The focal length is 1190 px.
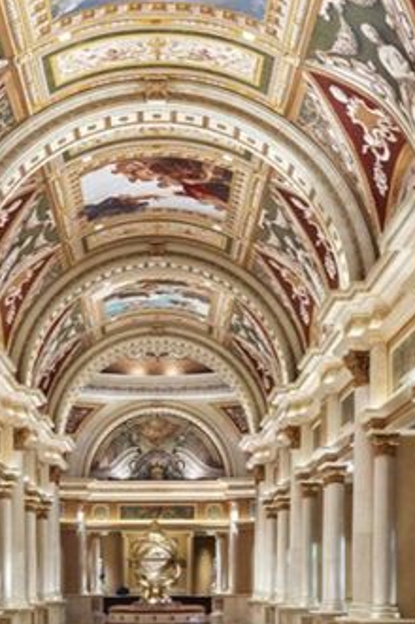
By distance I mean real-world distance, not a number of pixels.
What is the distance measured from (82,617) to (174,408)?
9366mm

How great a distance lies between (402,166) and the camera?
16.8 metres

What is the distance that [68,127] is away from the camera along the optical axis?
19.3m

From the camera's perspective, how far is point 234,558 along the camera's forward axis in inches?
1701

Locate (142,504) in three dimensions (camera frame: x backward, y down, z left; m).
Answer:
(-49.67, 8.04, 2.72)

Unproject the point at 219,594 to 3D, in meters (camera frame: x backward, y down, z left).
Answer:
(-43.37, 10.29, -0.44)

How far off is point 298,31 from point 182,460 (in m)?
36.8

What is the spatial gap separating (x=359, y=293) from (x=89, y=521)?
3298 cm

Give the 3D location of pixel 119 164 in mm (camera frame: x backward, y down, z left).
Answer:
(-23493, -2893, 1730)

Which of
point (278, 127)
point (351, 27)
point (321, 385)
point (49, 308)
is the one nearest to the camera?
point (351, 27)

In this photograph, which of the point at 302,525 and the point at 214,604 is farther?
the point at 214,604

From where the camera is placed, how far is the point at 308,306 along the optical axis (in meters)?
26.2

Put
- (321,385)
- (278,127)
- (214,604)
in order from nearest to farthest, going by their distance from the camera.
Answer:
(278,127)
(321,385)
(214,604)

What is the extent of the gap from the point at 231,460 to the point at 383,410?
30.3 meters

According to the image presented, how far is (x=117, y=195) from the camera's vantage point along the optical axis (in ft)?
83.2

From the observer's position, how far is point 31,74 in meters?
17.5

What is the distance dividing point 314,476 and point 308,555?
8.56 ft

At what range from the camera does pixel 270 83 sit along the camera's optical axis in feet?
61.1

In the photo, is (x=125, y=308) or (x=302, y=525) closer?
(x=302, y=525)

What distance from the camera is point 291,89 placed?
18249 millimetres

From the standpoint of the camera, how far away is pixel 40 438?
30.9 m

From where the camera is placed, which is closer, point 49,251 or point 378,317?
point 378,317

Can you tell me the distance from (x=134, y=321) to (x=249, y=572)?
1164 centimetres
